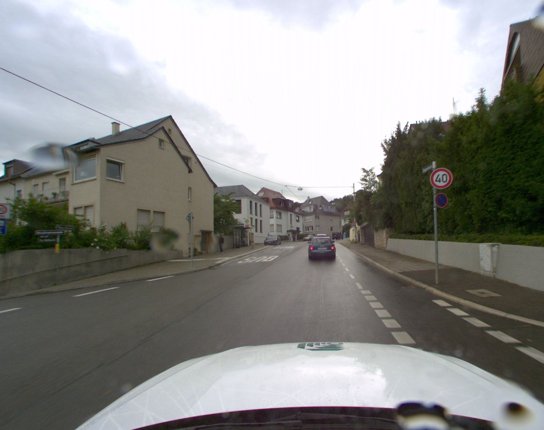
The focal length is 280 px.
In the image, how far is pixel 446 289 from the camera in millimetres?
6540

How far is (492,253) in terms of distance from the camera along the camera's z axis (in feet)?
24.1

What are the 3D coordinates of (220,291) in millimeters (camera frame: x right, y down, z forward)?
(-1438, 2198, 8337)

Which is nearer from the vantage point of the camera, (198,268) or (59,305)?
(59,305)

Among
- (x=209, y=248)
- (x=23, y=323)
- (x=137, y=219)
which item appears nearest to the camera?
(x=23, y=323)

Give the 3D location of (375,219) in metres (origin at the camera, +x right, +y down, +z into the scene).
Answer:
(9.29, 0.36, 23.99)

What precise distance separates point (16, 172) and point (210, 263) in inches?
999

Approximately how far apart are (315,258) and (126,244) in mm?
11122

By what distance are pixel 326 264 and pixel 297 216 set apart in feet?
201

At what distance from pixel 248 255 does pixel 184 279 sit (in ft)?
38.7

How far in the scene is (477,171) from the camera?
8389mm

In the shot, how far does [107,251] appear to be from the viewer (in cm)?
1596

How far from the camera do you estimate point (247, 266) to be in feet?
49.4

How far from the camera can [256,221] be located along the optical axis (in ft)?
169

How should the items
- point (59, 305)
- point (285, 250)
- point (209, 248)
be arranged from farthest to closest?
point (209, 248), point (285, 250), point (59, 305)

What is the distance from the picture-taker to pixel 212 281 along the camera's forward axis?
10326 millimetres

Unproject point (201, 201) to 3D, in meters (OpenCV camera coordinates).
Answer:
(-6.52, -1.18, 28.69)

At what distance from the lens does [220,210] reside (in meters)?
35.1

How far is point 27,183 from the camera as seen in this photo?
2774 centimetres

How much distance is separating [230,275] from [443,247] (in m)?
9.01

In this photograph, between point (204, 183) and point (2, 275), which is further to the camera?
point (204, 183)

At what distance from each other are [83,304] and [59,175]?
21.3 m

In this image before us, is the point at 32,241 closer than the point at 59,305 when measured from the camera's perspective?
No
